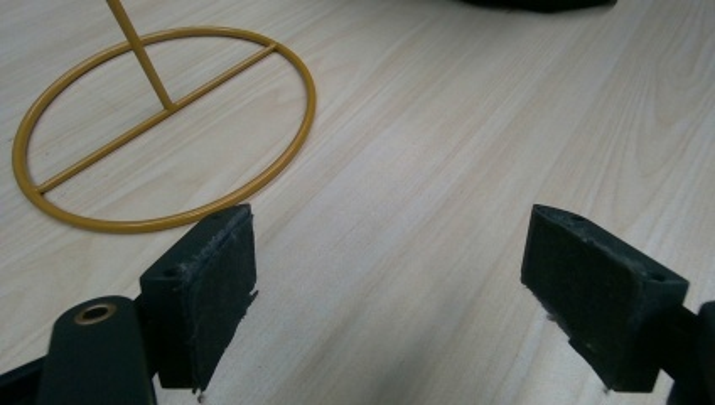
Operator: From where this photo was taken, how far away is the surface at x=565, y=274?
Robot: 8.2 cm.
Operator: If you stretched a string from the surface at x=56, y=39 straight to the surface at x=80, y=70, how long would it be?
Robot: 5.4 cm.
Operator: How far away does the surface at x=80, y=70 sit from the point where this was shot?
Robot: 22.9 cm.
